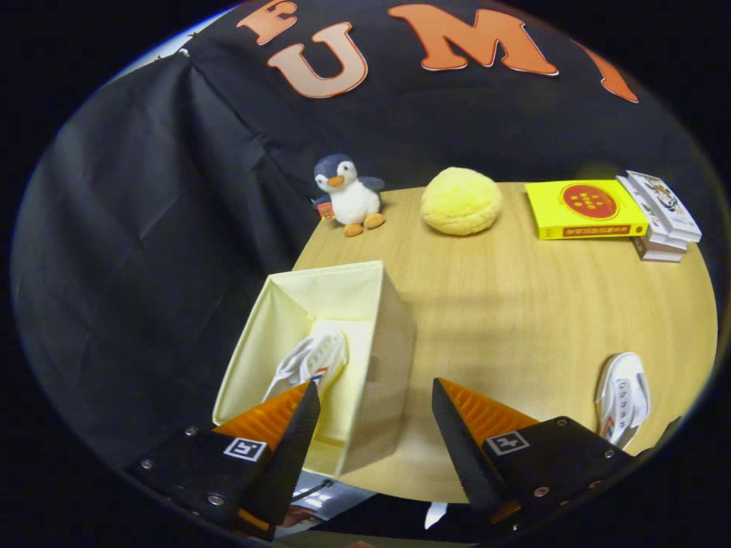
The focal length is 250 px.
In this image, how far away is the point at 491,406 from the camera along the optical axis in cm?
9.6

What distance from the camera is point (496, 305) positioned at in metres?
0.365

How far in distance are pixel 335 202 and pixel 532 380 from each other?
1.886ft

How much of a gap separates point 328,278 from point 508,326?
283 mm

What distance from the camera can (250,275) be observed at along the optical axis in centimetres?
94.3

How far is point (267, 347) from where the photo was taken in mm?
328

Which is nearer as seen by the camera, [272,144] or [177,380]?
[177,380]

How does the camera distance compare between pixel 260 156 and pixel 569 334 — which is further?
pixel 260 156

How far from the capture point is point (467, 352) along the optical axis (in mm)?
337

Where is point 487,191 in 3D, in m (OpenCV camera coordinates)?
(0.226, -0.180, 0.405)

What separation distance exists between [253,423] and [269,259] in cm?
99.5

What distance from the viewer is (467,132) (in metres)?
0.533

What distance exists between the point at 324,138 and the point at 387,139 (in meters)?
0.232

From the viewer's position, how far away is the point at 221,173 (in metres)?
0.756

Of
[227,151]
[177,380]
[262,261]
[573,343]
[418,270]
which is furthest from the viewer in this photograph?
[262,261]

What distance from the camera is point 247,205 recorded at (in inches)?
33.95

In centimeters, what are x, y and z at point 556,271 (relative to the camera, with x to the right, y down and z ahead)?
(33.6, -1.0, 34.9)

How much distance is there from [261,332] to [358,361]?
165mm

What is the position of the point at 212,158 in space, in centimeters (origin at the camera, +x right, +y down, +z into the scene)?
(-56.8, -49.6, 70.3)

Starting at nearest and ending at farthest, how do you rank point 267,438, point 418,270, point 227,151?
point 267,438, point 418,270, point 227,151

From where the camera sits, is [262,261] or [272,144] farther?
[262,261]

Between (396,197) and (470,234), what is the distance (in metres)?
0.261

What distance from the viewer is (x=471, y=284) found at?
41.1 centimetres
